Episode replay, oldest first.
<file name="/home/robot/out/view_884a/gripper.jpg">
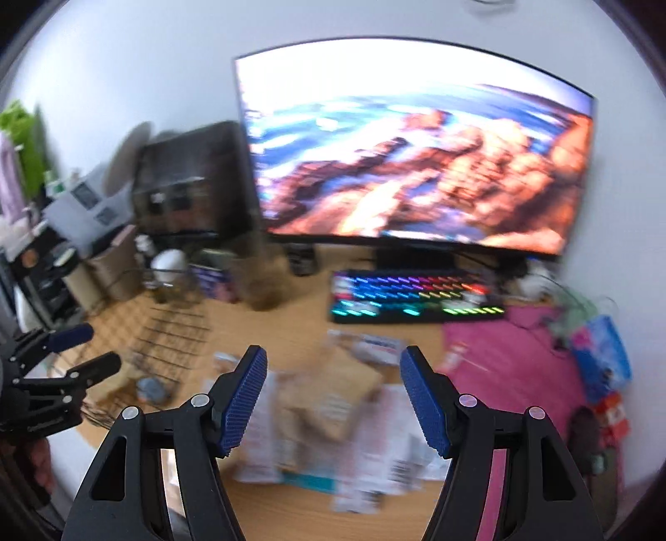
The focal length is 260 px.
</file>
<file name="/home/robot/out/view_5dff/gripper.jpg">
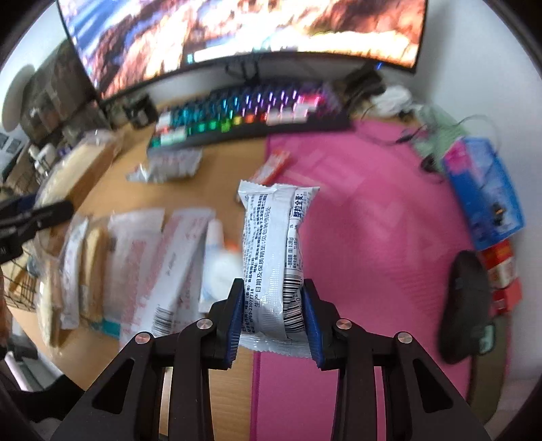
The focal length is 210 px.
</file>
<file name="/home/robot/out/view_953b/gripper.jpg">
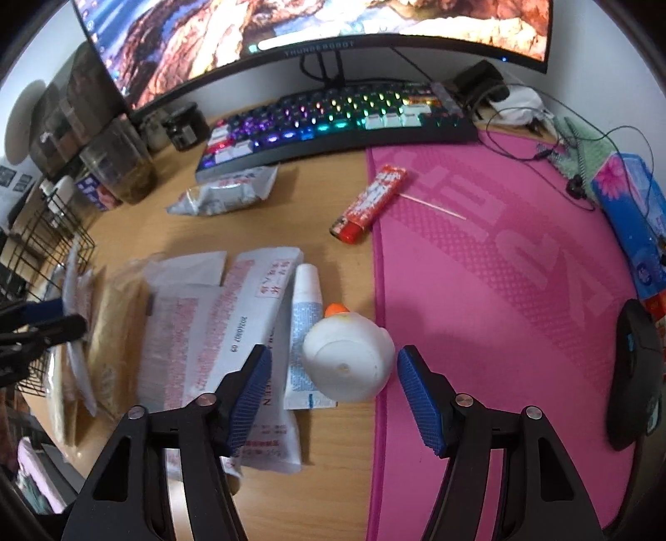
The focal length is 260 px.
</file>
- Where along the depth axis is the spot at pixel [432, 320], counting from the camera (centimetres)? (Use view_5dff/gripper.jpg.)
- The spot at pixel [432, 320] sits 14.0 centimetres from the camera.
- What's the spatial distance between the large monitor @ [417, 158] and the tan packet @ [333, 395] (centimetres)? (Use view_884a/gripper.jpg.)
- The tan packet @ [333, 395] lies at a distance from the large monitor @ [417, 158] of about 32.1 centimetres.
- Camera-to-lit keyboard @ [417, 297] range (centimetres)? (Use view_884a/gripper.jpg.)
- From where the picture was taken, the lit keyboard @ [417, 297] is about 40.8 centimetres away.
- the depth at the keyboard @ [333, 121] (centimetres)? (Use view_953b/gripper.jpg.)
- The image puts the keyboard @ [333, 121] at a depth of 22.4 centimetres.
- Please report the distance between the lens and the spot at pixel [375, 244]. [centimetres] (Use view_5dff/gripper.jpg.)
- From the lens, the spot at pixel [375, 244] is about 18.3 centimetres away.
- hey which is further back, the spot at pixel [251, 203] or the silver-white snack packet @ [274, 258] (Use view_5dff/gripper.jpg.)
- Of the two, the spot at pixel [251, 203] and the silver-white snack packet @ [274, 258], the farther is the spot at pixel [251, 203].
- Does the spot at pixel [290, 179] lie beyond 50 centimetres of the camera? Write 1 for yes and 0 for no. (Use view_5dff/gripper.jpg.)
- 0
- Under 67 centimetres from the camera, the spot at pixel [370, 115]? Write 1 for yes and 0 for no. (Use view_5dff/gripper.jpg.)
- 1
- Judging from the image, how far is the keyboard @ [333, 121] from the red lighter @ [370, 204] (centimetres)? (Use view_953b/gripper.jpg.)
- The Euclidean distance from the keyboard @ [333, 121] to the red lighter @ [370, 204] measures 12.0 centimetres.
